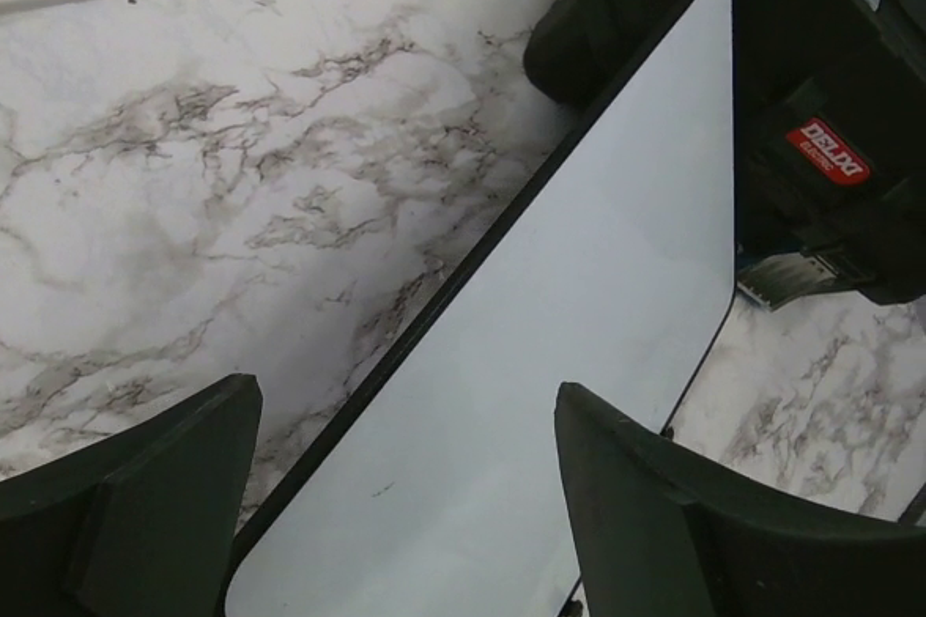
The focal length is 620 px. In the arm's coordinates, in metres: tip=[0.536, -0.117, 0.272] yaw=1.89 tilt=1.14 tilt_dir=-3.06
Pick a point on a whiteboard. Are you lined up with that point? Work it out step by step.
Whiteboard: pixel (410, 564)
Going straight down, the gripper lands at: (227, 429)
Offset right in the picture ≈ 0.058 m
Offset up in the picture ≈ -0.060 m
Picture right, in the arm's axes = (cos(yaw), sin(yaw)) = (cos(1.89), sin(1.89)) = (-0.314, 0.949)
Picture up, in the arm's axes = (-sin(yaw), cos(yaw)) = (-0.949, -0.314)
Move = offset right × picture right + offset up × picture up = 0.058 × (-0.314, 0.949) + (-0.060) × (-0.949, -0.314) = (0.039, 0.074) m
Target = tip + move = (0.536, -0.117) + (0.039, 0.074) = (0.575, -0.043) m
Distance to move = √(0.039² + 0.074²) = 0.084 m
Lined up (within 0.02 m)? 0.084 ≥ 0.02, so no
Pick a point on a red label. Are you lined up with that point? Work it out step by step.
Red label: pixel (816, 140)
Going straight down, the gripper lands at: (227, 429)
Offset right in the picture ≈ 0.366 m
Offset up in the picture ≈ 0.200 m
Picture right, in the arm's axes = (cos(yaw), sin(yaw)) = (cos(1.89), sin(1.89)) = (-0.314, 0.949)
Picture up, in the arm's axes = (-sin(yaw), cos(yaw)) = (-0.949, -0.314)
Move = offset right × picture right + offset up × picture up = 0.366 × (-0.314, 0.949) + 0.200 × (-0.949, -0.314) = (-0.305, 0.285) m
Target = tip + move = (0.536, -0.117) + (-0.305, 0.285) = (0.231, 0.168) m
Distance to move = √((-0.305)² + 0.285²) = 0.417 m
Lined up (within 0.02 m)? 0.417 ≥ 0.02, so no
